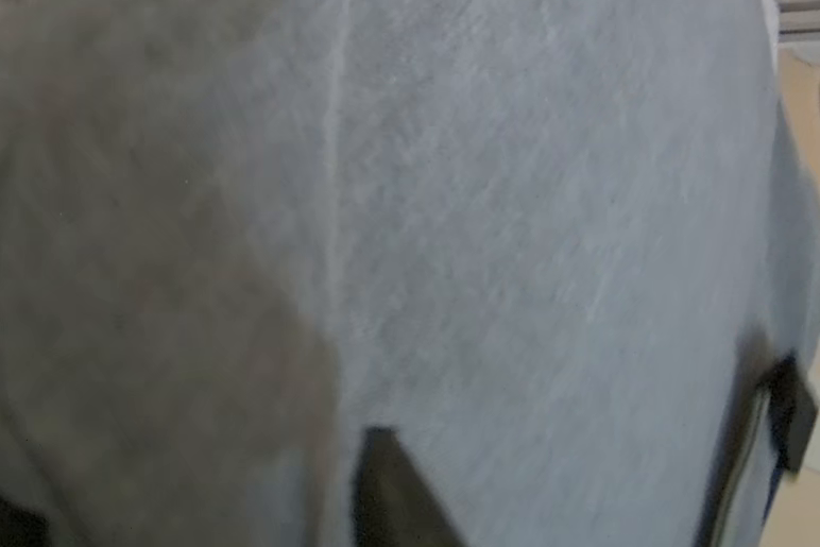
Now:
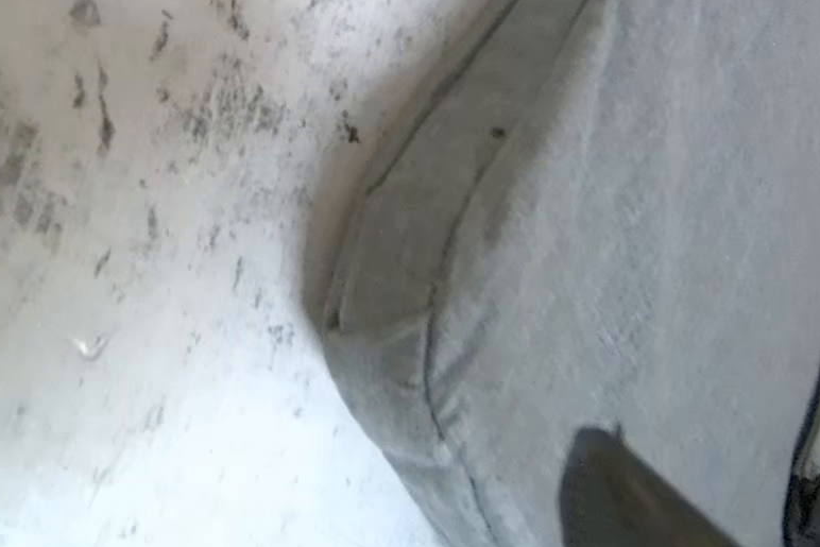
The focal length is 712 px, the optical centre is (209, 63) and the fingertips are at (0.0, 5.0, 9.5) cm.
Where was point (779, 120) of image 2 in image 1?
[634, 135]
